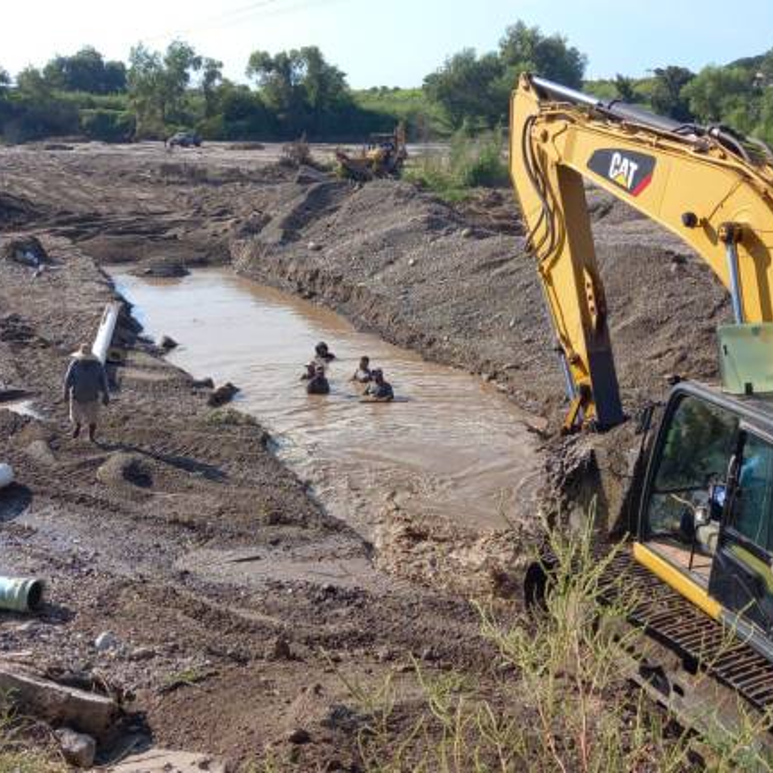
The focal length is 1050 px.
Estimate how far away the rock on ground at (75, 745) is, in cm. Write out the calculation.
Edge pixels: (58, 746), (96, 746)
Physical size ≈ 20.3 cm
Size in the image = 96 − 58 = 38 px
Distance from the camera = focal length × physical size ÷ size in the image = 1050 × 20.3 ÷ 38 = 560.9 cm
